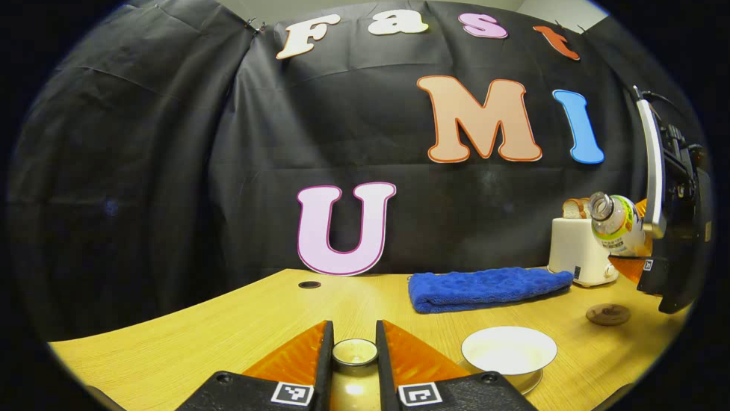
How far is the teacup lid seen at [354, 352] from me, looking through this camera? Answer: Approx. 0.108 metres.
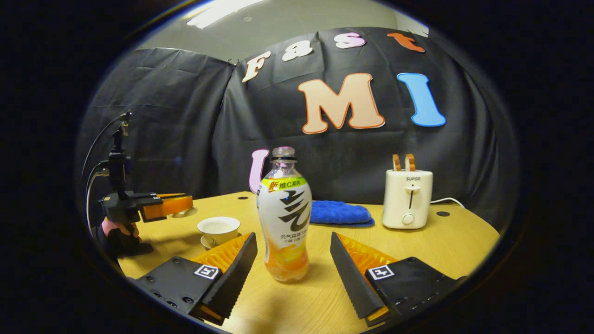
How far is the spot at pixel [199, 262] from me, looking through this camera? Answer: Approx. 0.069 metres.
